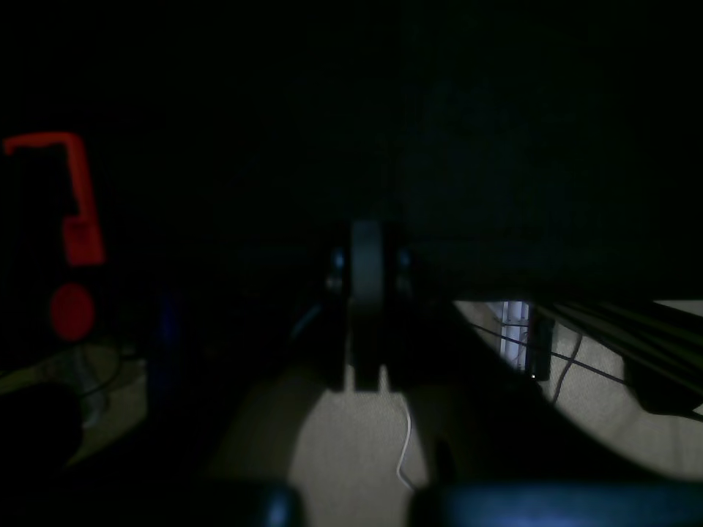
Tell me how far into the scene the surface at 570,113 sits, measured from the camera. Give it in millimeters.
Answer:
About 161 millimeters
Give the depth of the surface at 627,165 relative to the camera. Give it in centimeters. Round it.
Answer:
About 16 centimeters
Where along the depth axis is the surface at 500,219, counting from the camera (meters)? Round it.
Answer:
About 0.17 meters
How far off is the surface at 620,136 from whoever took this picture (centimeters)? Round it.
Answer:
About 16 centimeters
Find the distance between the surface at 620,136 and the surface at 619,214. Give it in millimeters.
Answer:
About 32 millimeters
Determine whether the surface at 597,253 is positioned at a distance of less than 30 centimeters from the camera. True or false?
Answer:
True
